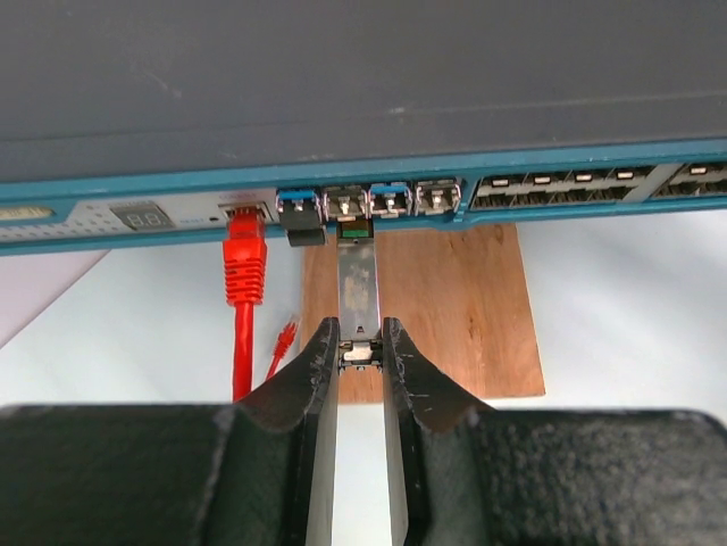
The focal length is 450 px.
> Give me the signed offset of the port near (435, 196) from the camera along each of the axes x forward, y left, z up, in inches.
5.5, -0.8, 1.0
